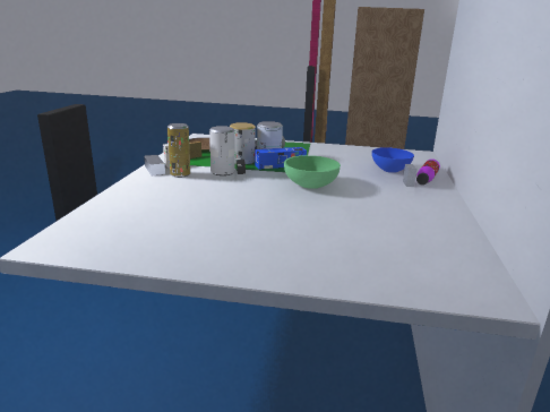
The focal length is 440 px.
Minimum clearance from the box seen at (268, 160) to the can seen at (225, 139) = 7 cm
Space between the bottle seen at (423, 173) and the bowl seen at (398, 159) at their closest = 3 cm
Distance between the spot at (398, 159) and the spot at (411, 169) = 8 cm
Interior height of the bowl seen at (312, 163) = 5 cm
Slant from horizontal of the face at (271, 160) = 90 deg
